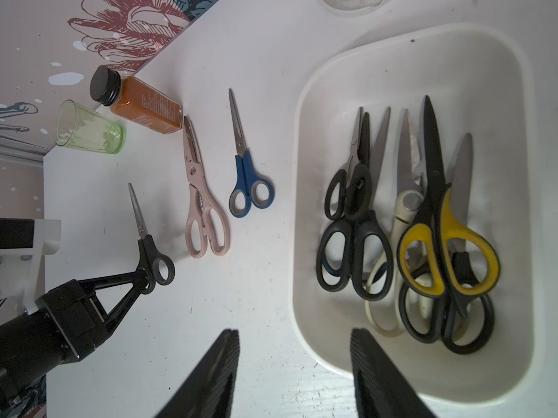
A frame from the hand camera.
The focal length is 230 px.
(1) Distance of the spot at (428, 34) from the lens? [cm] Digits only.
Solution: 17.7
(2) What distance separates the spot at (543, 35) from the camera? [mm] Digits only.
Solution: 186
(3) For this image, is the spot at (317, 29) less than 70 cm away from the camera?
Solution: Yep
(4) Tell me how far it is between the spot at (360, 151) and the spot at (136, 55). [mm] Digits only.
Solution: 496
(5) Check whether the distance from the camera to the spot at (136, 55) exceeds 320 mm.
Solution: Yep
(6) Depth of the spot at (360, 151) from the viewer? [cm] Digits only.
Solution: 24.0
